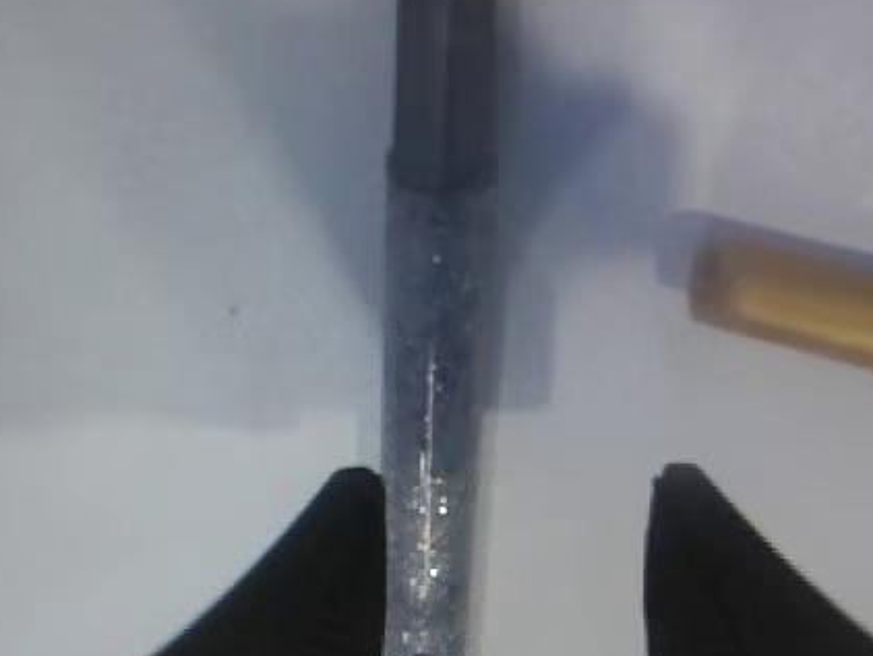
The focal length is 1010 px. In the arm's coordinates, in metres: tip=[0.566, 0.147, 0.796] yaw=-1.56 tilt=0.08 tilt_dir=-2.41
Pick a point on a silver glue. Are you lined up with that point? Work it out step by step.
Silver glue: pixel (433, 431)
Where the gripper would land: (504, 401)
Gap right in the picture ≈ -0.010 m
Gap up in the picture ≈ 0.000 m
Picture right, in the arm's axes = (cos(yaw), sin(yaw)) = (cos(-1.56), sin(-1.56)) = (0.011, -1.000)
Picture up, in the arm's axes = (-sin(yaw), cos(yaw)) = (1.000, 0.011)
Move = gap right · picture right + gap up · picture up = -0.010 · (0.011, -1.000) + 0.000 · (1.000, 0.011) = (0.000, 0.010) m
Goal = tip + move = (0.566, 0.147) + (0.000, 0.010) = (0.566, 0.157) m
Length of the move = √(0.000² + 0.010²) = 0.010 m
Lined up (within 0.02 m)? 0.010 < 0.02, so yes
